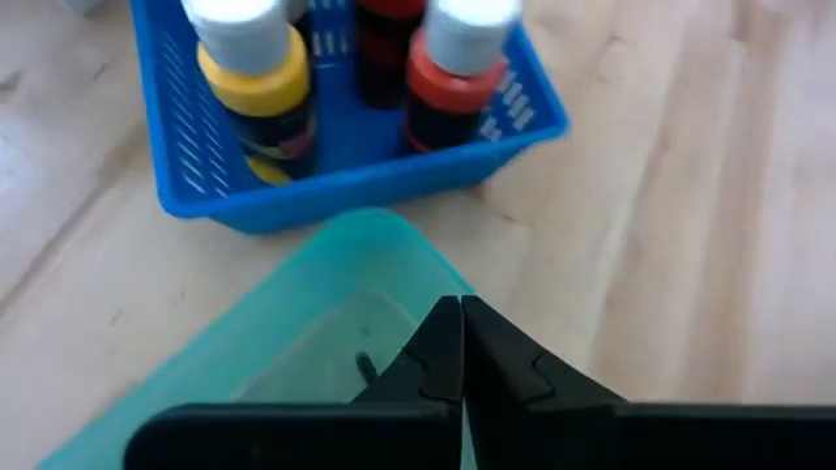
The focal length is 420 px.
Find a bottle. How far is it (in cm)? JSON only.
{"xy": [251, 47], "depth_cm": 11.9}
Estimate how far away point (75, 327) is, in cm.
17.1
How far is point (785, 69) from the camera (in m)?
0.29
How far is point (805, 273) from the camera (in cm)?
23.1
